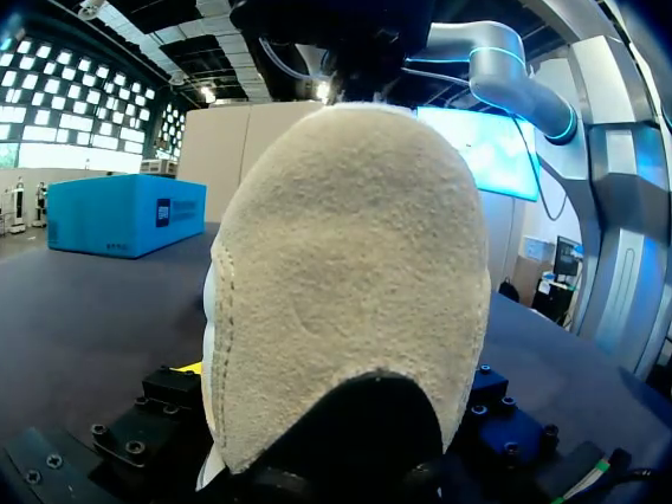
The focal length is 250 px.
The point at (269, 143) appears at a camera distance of 2195 millimeters.
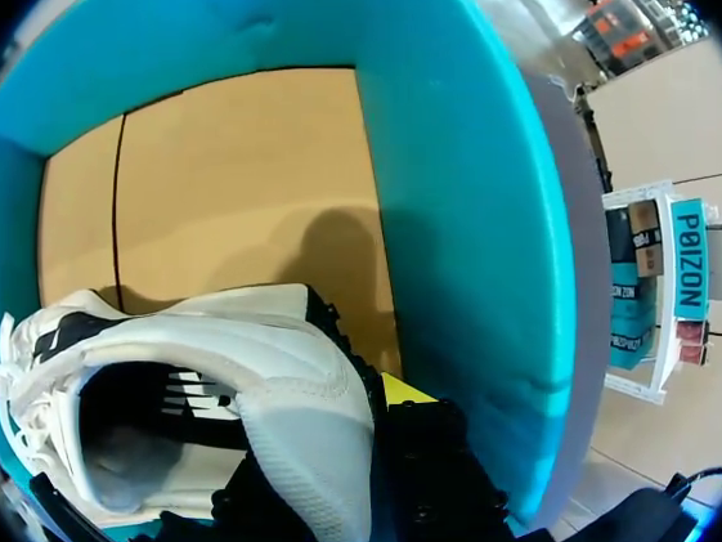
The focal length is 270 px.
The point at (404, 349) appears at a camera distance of 176 millimeters.
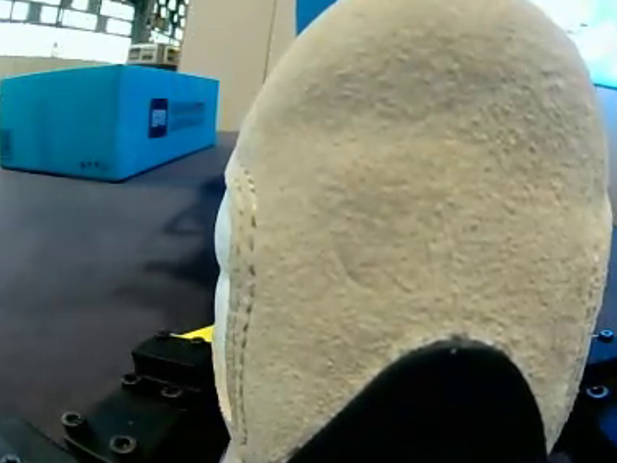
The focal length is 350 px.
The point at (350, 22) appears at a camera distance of 47 millimeters.
